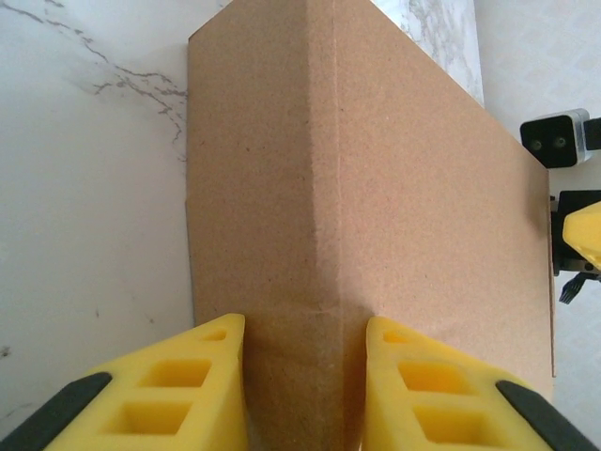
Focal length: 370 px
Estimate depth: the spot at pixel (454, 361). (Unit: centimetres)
roughly 7.0 cm
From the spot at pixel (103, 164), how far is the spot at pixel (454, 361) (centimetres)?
roughly 9.0 cm
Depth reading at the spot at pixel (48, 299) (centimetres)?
roughly 7.8 cm
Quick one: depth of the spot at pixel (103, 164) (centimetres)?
roughly 8.9 cm
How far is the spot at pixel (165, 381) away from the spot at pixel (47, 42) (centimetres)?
roughly 7.8 cm
